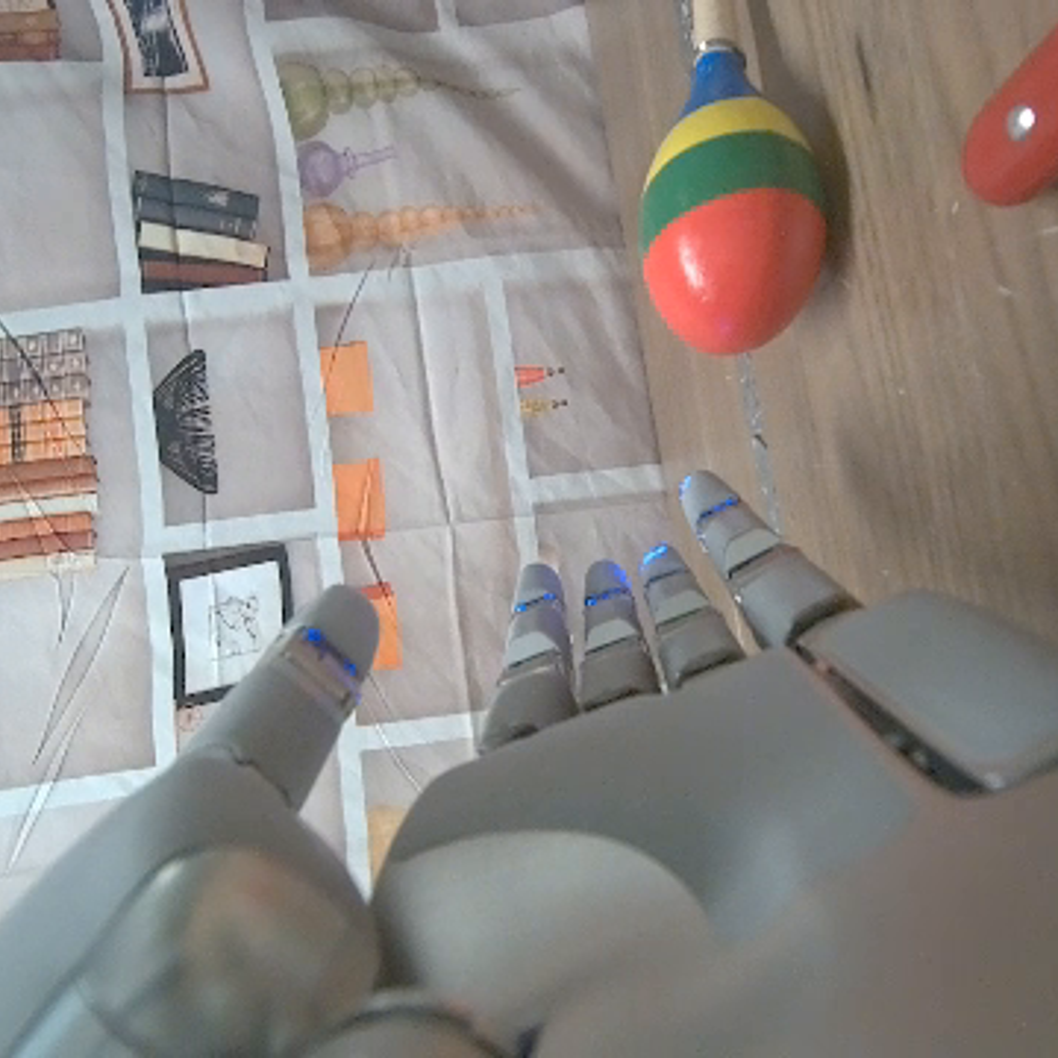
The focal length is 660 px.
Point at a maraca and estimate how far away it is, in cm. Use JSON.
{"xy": [730, 192], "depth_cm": 17.7}
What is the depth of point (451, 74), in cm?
56.6
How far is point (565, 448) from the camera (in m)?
0.54
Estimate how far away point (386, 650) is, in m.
0.52
